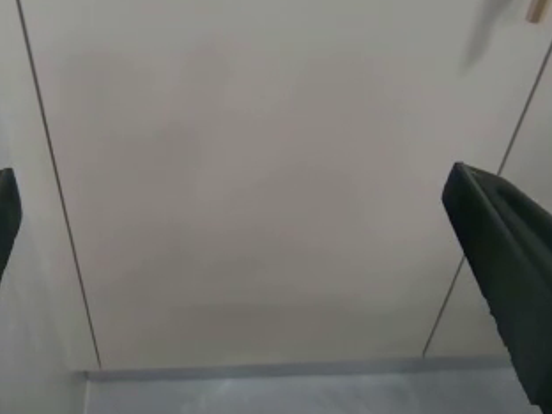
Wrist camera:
For this photo, is the surface at (x=107, y=190) or the surface at (x=252, y=262) closer to the camera?
a) the surface at (x=252, y=262)
b) the surface at (x=107, y=190)
-> b
Say which is nearer to the lens: the surface at (x=347, y=89) or the surface at (x=211, y=406).
a) the surface at (x=347, y=89)
b) the surface at (x=211, y=406)
-> a
What's the camera depth reading for the surface at (x=59, y=269)?
a) 53 cm
b) 28 cm
-> a
How far does the surface at (x=535, y=76) lie from the point of view of this shot?
a) 48 cm
b) 68 cm
c) 34 cm
d) 97 cm
-> a
Looking at this photo, what's the depth of the surface at (x=496, y=142)?
a) 28 cm
b) 52 cm
c) 177 cm
d) 96 cm
-> b
Give the 3D distance separating the surface at (x=107, y=190) and the surface at (x=535, y=76).
a) 35 cm
b) 65 cm
-> a
